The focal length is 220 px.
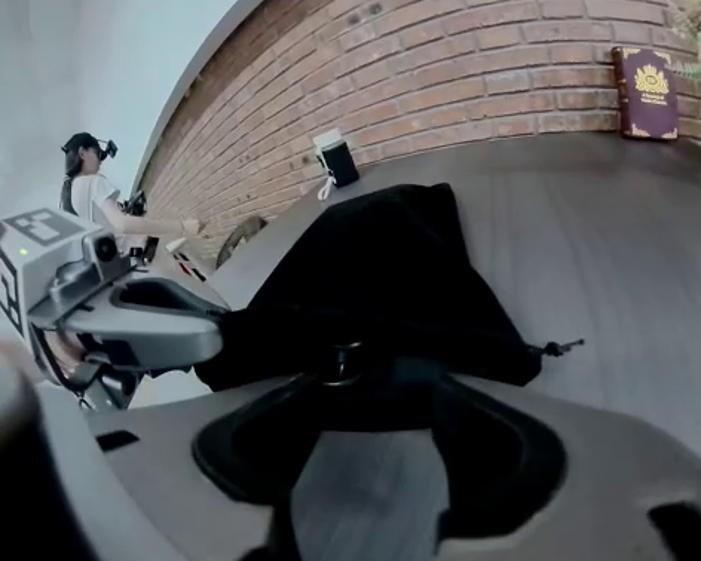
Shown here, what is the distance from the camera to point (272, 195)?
1072 millimetres

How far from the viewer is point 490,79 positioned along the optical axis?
1.224 ft

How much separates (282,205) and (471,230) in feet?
3.397

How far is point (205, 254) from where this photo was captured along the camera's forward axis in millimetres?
2212

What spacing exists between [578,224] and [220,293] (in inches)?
22.12

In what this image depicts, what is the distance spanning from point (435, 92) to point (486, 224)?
50.4 centimetres

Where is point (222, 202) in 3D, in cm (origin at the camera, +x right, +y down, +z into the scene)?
(-86.8, -50.5, 135.2)

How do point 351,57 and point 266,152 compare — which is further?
point 266,152

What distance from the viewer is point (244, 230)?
4.267ft

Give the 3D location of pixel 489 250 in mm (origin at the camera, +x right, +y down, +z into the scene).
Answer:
(146, -31, 209)

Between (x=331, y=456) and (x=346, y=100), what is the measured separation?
833 mm

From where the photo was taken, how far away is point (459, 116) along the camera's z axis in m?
0.482

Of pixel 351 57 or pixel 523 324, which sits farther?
pixel 351 57

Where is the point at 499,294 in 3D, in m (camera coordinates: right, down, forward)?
(0.126, 0.014, 0.167)

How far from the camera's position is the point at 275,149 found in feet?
2.813

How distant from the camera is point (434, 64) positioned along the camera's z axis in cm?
41.2

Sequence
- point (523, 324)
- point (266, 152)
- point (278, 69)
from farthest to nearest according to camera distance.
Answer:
1. point (266, 152)
2. point (278, 69)
3. point (523, 324)

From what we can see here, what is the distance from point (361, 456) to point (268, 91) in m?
1.047

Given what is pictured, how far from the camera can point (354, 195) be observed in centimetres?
51.3

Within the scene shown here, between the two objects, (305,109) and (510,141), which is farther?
(305,109)

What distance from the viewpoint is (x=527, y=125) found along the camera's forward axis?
15.87 inches

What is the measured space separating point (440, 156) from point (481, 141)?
143mm

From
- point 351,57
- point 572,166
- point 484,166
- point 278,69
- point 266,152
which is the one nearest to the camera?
point 572,166
